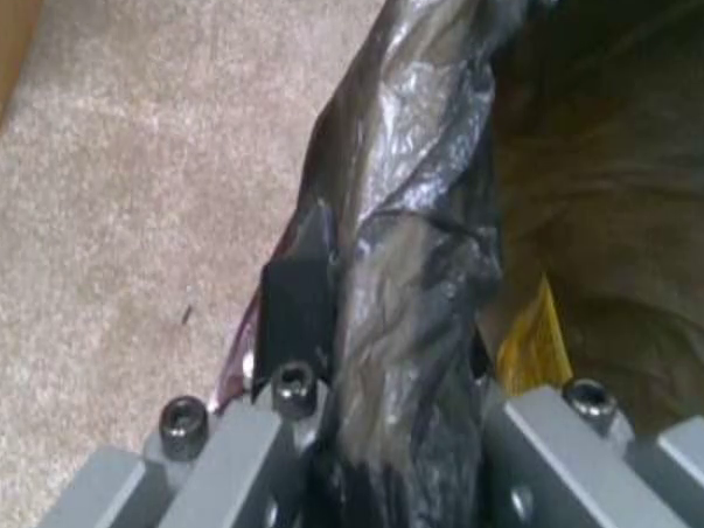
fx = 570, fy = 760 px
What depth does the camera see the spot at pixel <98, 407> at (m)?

0.435 meters

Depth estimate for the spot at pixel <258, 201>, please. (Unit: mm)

559 millimeters

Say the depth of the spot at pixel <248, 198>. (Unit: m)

0.559 meters

